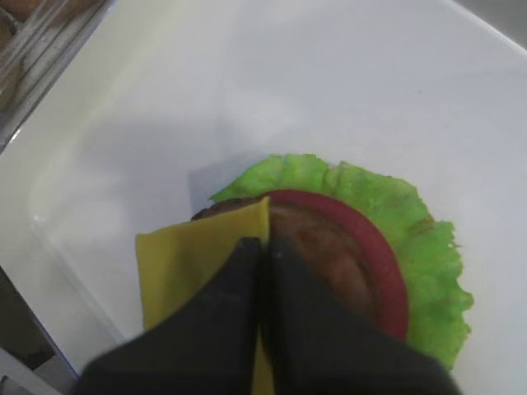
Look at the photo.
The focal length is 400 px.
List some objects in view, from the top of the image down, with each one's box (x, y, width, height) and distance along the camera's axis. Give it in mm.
- white tray: [0, 0, 527, 395]; 219 mm
- clear plastic container: [0, 0, 113, 153]; 233 mm
- green lettuce leaf: [212, 154, 261, 215]; 150 mm
- red tomato slice: [266, 190, 142, 151]; 143 mm
- brown burger patty: [193, 198, 182, 122]; 142 mm

